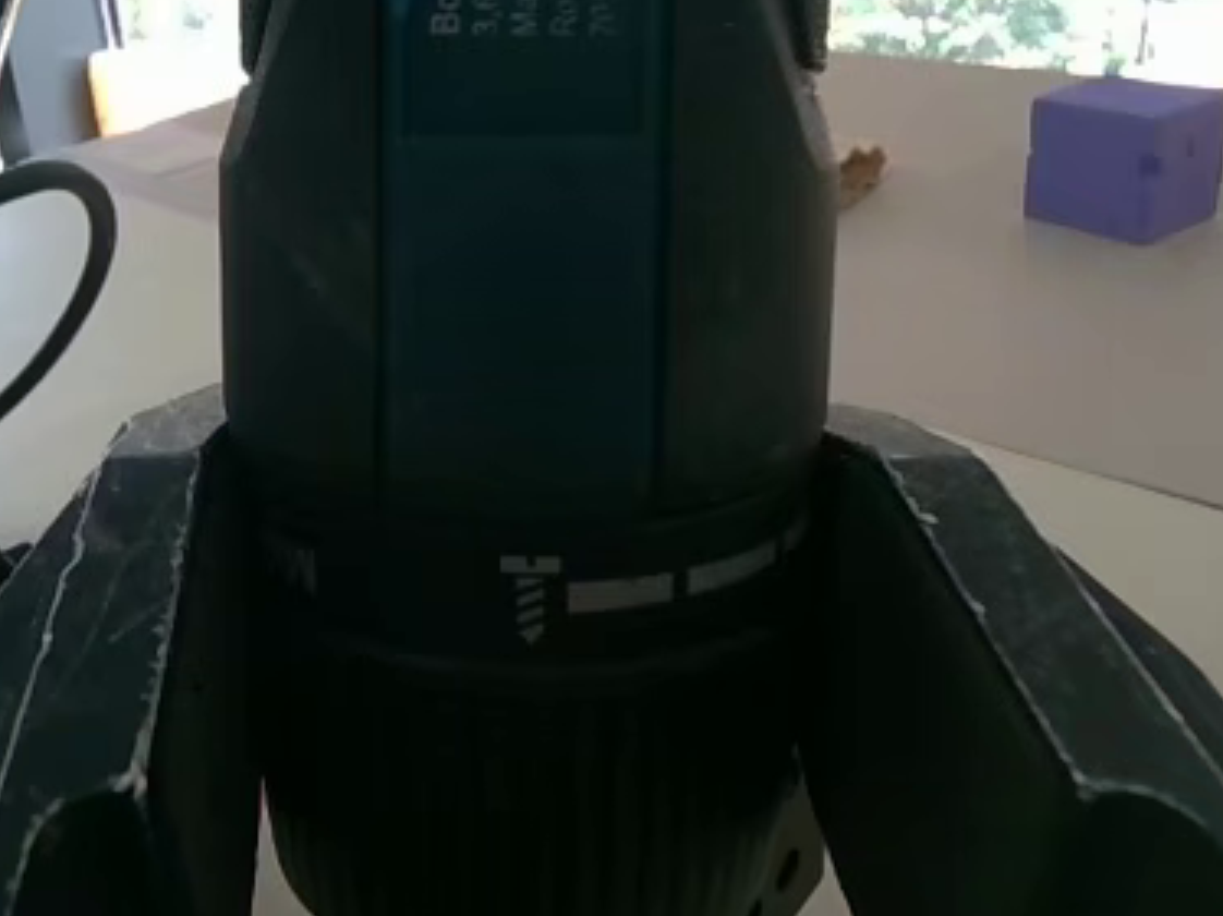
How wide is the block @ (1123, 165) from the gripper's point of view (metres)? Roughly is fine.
approximately 0.07 metres
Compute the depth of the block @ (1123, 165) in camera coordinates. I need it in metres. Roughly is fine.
approximately 0.46 metres
